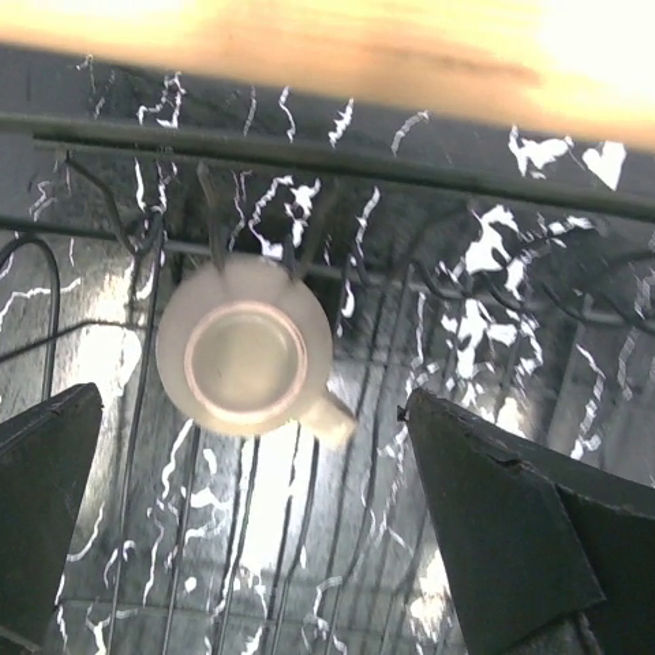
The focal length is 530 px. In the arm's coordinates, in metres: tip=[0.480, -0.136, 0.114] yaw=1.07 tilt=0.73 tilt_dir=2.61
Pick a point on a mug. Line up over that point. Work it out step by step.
Mug: at (244, 341)
Where the gripper would land: (254, 381)
Error right in the image ≈ -0.004 m
Error up in the image ≈ 0.013 m
Image right, in the arm's axes = (cos(yaw), sin(yaw)) = (cos(1.07), sin(1.07)) = (0.480, 0.877)
Image up, in the arm's axes = (-sin(yaw), cos(yaw)) = (-0.877, 0.480)
Move = error right × image right + error up × image up = -0.004 × (0.480, 0.877) + 0.013 × (-0.877, 0.480) = (-0.013, 0.003) m
New position = tip + move = (0.480, -0.136) + (-0.013, 0.003) = (0.467, -0.133) m
Length of the move = √((-0.013)² + 0.003²) = 0.013 m
Lined up already (within 0.02 m)? 0.013 < 0.02, so yes
